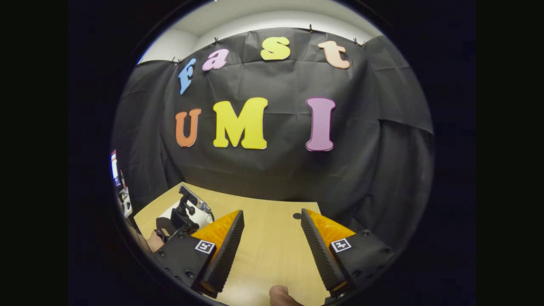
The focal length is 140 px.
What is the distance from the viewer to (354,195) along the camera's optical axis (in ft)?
2.644

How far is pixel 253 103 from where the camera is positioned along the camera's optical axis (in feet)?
2.248

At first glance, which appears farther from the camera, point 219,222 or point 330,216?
point 330,216

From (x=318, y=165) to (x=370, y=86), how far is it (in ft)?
2.394

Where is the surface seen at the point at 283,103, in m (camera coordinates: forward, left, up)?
(0.664, -0.076, 0.372)

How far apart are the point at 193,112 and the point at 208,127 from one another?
223 mm

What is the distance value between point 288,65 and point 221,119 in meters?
0.551

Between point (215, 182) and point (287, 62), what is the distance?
38.90 inches

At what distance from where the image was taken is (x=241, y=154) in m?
0.766

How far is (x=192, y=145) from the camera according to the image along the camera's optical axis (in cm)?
89.1

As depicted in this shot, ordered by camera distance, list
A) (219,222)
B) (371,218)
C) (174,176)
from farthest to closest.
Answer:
(174,176), (371,218), (219,222)

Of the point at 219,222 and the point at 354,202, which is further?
the point at 354,202

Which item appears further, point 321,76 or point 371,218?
point 371,218

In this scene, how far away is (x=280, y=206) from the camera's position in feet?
2.625

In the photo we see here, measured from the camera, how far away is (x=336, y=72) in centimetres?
58.2

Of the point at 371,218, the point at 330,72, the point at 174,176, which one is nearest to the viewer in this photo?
the point at 330,72

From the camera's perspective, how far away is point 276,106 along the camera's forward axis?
0.673 m

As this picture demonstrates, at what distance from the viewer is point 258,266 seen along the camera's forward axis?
374 millimetres

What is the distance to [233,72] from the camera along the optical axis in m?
0.679

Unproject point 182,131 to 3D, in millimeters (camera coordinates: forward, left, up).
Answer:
(899, 665, 298)

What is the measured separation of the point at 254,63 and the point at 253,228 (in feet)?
3.449

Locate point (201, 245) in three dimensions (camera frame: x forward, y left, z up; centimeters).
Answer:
(6.9, 4.4, -5.9)

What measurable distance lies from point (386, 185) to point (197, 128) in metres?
1.350
